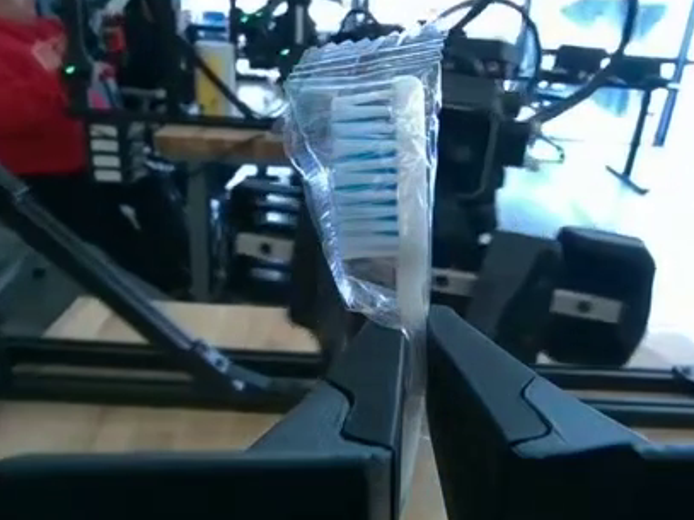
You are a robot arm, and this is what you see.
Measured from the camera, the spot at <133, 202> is 168 centimeters away.
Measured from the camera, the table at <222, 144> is 145 centimeters away.
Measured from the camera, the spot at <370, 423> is 6 centimeters away.
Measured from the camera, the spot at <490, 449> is 6 centimeters away.
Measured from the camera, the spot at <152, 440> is 48 centimeters away.
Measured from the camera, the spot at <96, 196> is 171 centimeters away.
